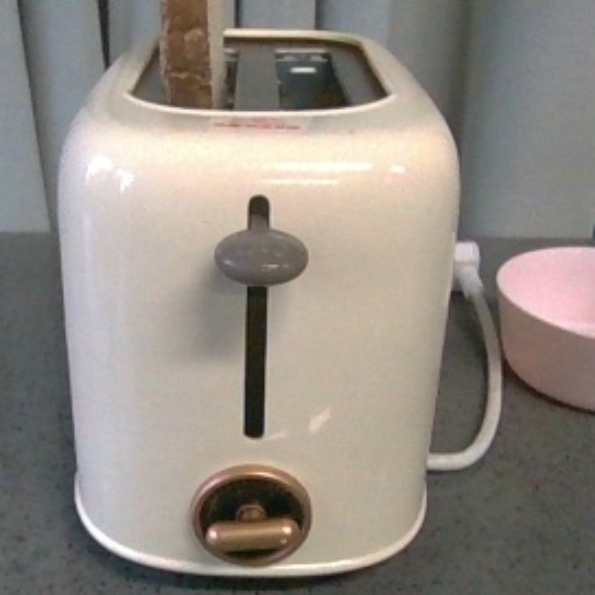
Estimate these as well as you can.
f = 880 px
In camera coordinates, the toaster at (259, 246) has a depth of 23.2 cm.
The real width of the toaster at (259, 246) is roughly 12.1 cm.
